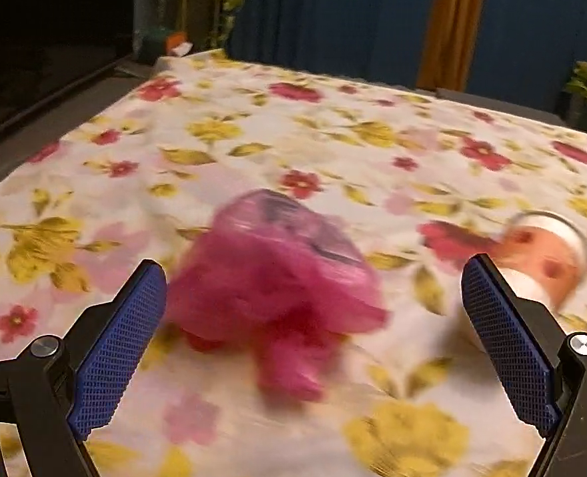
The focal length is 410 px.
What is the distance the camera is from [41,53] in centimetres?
102.3

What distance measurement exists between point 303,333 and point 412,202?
197 mm

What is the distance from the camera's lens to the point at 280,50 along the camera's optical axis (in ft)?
9.299

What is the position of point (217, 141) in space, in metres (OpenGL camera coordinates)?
(-0.080, 0.100, -0.412)

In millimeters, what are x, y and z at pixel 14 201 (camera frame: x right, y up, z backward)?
(-239, 18, -289)

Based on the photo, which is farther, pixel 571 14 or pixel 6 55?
pixel 571 14

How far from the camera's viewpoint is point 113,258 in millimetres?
262

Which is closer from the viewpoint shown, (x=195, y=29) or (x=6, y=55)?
(x=6, y=55)

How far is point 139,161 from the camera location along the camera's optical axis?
1.193 feet

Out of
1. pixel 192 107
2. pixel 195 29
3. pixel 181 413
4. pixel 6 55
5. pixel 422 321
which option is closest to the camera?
pixel 181 413

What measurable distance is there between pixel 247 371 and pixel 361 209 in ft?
0.595

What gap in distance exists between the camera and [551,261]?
0.678 feet

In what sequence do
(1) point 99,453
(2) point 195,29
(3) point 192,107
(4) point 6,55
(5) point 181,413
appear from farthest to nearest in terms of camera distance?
(2) point 195,29, (4) point 6,55, (3) point 192,107, (5) point 181,413, (1) point 99,453

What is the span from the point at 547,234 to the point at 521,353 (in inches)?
7.15

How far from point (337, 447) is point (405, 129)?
15.86 inches

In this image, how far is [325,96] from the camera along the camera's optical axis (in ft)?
1.788

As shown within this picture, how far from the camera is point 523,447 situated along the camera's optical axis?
0.572 ft

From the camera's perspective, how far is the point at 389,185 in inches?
14.78

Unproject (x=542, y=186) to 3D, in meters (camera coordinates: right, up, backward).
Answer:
(0.284, 0.048, -0.401)

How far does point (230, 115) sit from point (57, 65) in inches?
42.03

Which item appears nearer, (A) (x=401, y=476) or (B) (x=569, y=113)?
(A) (x=401, y=476)

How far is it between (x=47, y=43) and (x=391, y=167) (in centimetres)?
122.1

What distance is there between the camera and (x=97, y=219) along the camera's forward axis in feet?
0.954
